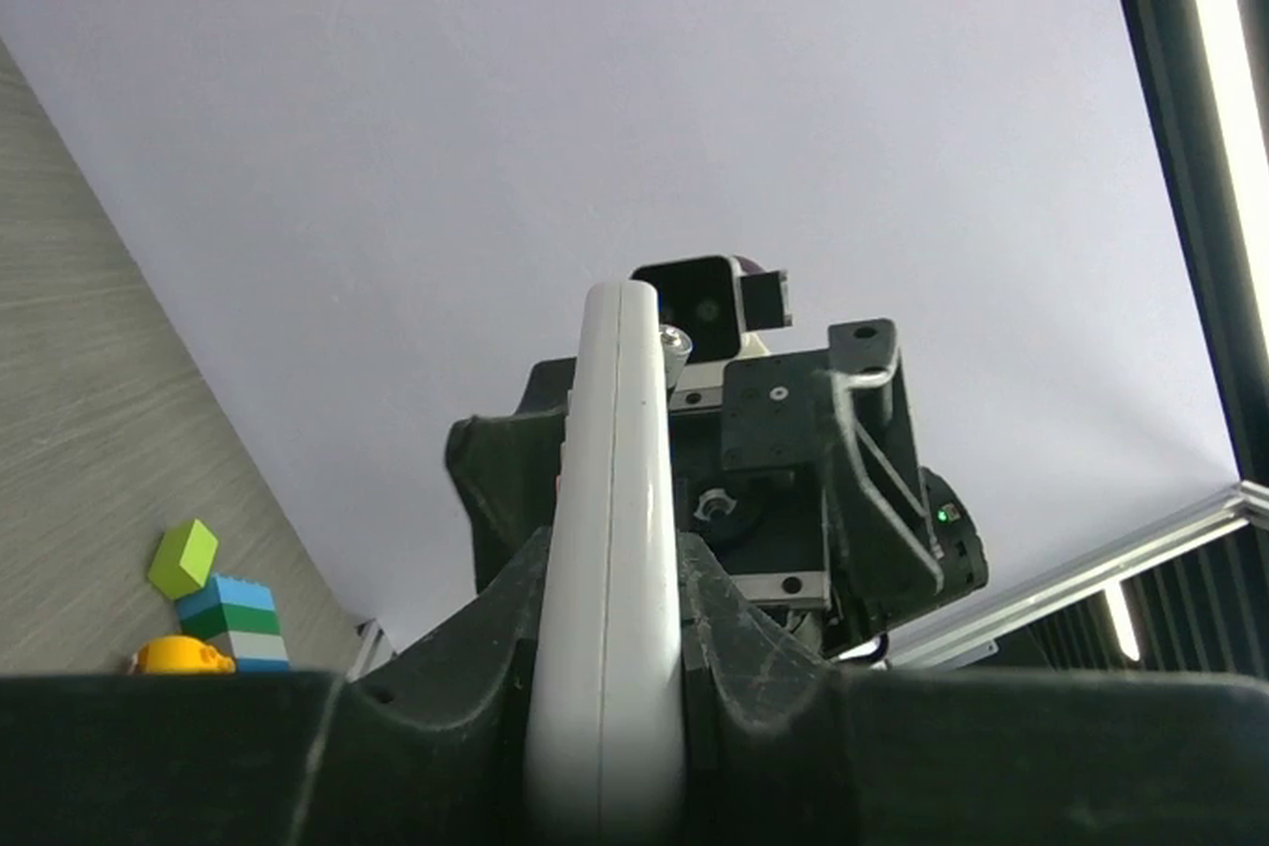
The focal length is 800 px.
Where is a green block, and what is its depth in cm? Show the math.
Position in the image: (184, 555)
Edges: (169, 596), (199, 522)
Size in pixels = √((199 − 169)² + (596 − 522)²) = 80 px
True size ≈ 5.3 cm
Distance from the camera = focal length × true size ÷ size in pixels = 800 × 5.3 ÷ 80 = 53.0 cm
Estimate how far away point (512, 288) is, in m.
0.760
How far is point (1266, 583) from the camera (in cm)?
270.8
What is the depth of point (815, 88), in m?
0.748
